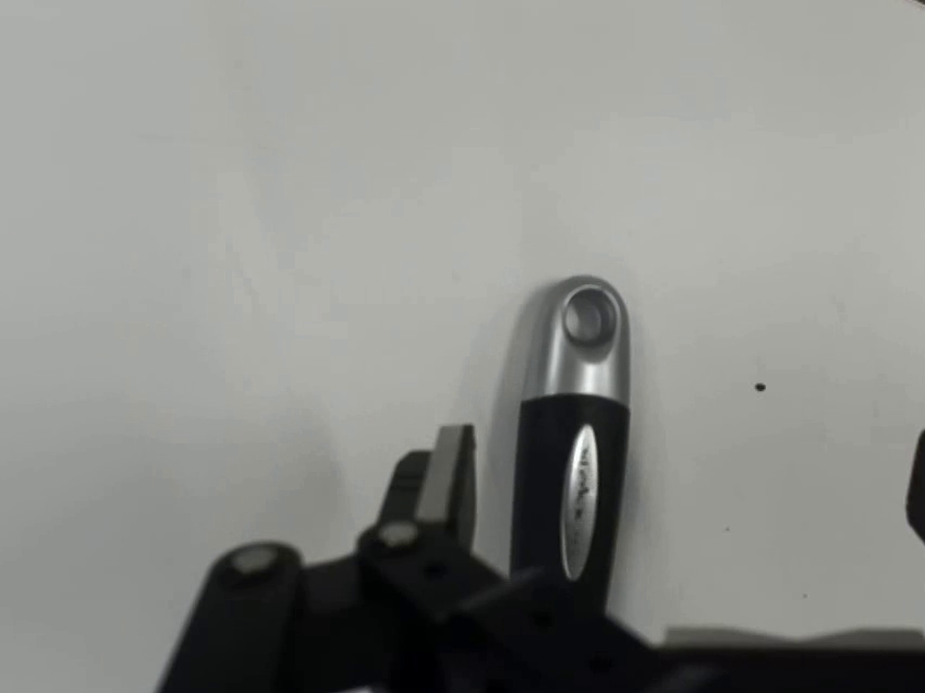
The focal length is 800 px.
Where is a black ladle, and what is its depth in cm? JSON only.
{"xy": [548, 440], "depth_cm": 20.2}
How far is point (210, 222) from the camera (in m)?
0.21
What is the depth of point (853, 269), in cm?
24.5
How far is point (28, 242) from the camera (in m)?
0.20
